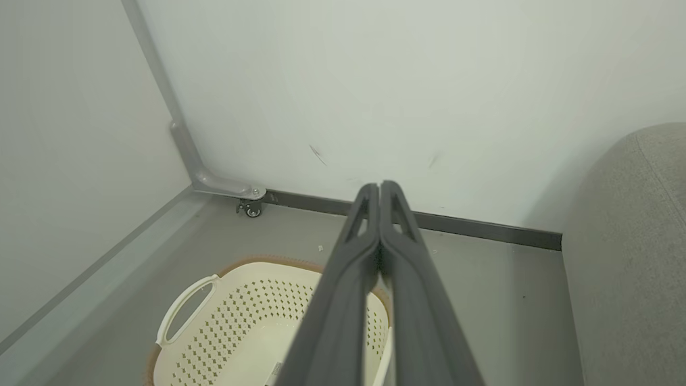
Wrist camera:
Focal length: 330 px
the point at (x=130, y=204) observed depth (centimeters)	73.1
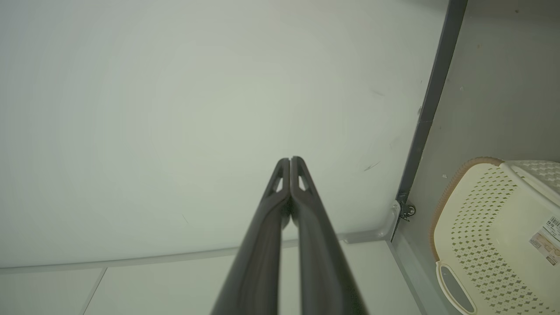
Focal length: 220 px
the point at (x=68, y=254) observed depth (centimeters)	83.6
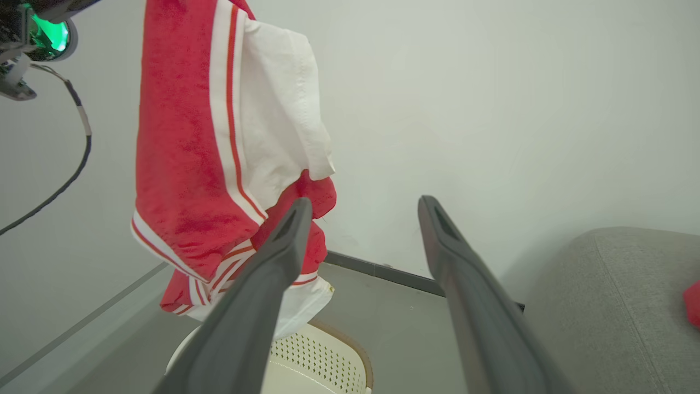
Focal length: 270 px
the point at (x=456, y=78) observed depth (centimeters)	44.3
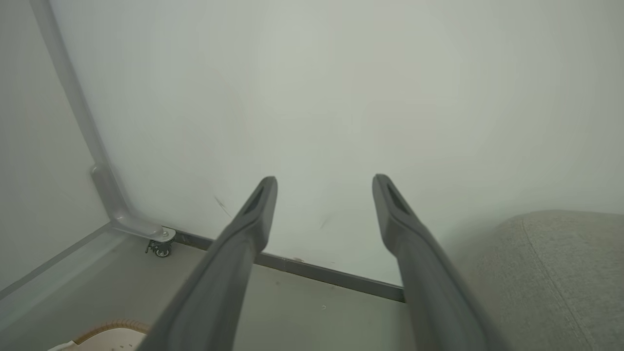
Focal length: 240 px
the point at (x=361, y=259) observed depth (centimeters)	51.5
